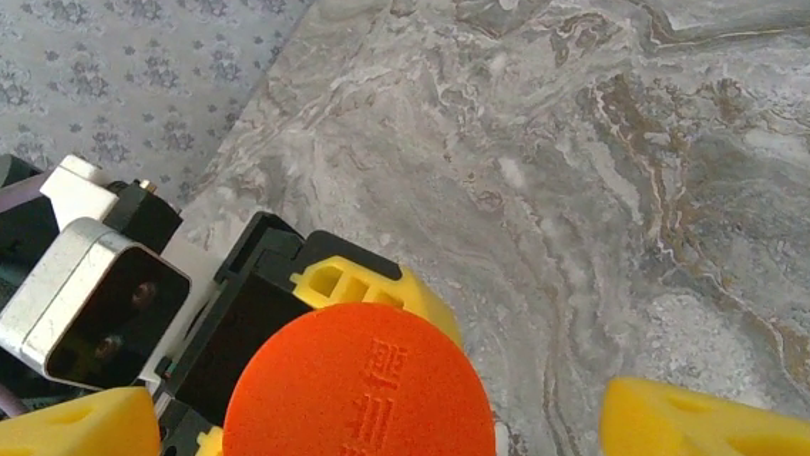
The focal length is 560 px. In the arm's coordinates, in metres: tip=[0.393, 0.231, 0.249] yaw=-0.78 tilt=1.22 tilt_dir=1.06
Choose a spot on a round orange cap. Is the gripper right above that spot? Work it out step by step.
Round orange cap: pixel (359, 426)
Spot straight below the gripper: (410, 423)
Offset right in the picture ≈ -0.008 m
Offset up in the picture ≈ 0.000 m
Picture right, in the arm's axes = (cos(yaw), sin(yaw)) = (cos(-0.78), sin(-0.78)) = (0.711, -0.703)
Picture up, in the arm's axes = (-sin(yaw), cos(yaw)) = (0.703, 0.711)
Move = offset right × picture right + offset up × picture up = -0.008 × (0.711, -0.703) + 0.000 × (0.703, 0.711) = (-0.006, 0.006) m
New position = tip + move = (0.393, 0.231) + (-0.006, 0.006) = (0.387, 0.237) m
Length of the move = √((-0.006)² + 0.006²) = 0.008 m
Lined up (within 0.02 m)? 0.008 < 0.02, so yes
